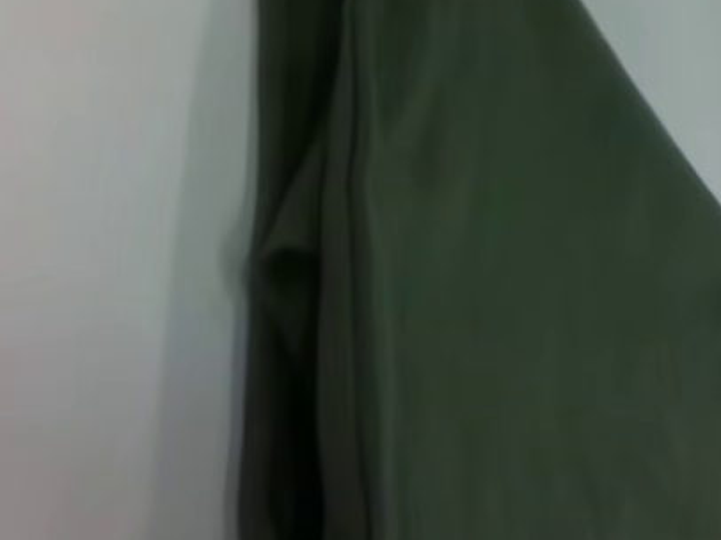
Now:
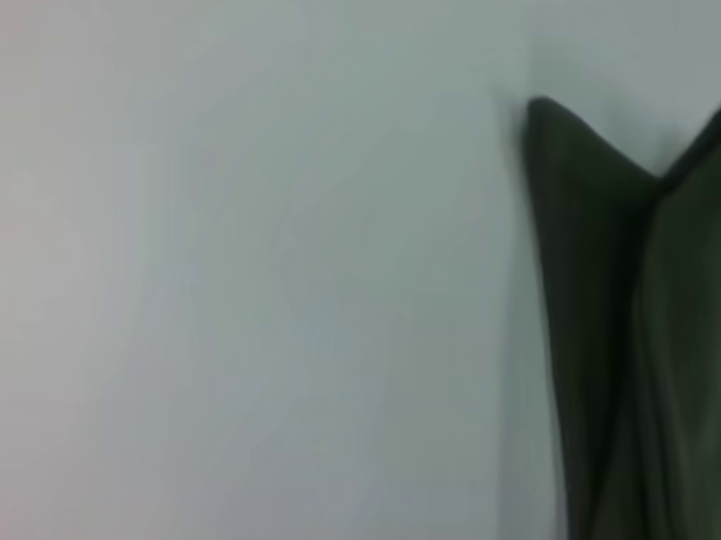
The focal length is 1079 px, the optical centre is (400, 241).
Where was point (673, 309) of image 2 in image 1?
[387, 15]
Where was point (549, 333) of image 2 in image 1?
[256, 28]
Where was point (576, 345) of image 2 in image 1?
[283, 43]
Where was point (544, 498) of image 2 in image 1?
[229, 175]
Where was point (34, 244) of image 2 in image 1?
out of view
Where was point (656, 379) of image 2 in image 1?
[360, 72]
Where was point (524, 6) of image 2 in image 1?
out of view
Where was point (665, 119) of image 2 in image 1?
out of view
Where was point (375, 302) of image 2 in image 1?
out of view
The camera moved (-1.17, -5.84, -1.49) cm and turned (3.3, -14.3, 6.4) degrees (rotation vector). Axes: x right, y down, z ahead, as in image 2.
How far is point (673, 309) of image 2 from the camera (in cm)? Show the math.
In image 1: (387, 15)
Lens distortion: small
With the camera's turn undone = (387, 15) rotated by (-3.3, 14.3, -6.4) degrees = (637, 62)
Shift in y = 62 - 309 = -247 px
Pixels from centre = 62 - 241 = -179 px
Depth = (focal length · move down - pixels from centre · move ahead) / shift = (1079 · (-5.84) - (-179) · (-1.49)) / (-247) = (-6301.36 - 266.71) / (-247) = -6568.07 / (-247) = 26.6 cm
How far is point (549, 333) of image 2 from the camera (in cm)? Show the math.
In image 1: (256, 28)
Lens distortion: small
With the camera's turn undone = (256, 28) rotated by (-3.3, 14.3, -6.4) degrees = (507, 95)
Shift in y = 95 - 333 = -238 px
Pixels from centre = 95 - 241 = -146 px
Depth = (focal length · move down - pixels from centre · move ahead) / shift = (1079 · (-5.84) - (-146) · (-1.49)) / (-238) = (-6301.36 - 217.54) / (-238) = -6518.9 / (-238) = 27.4 cm
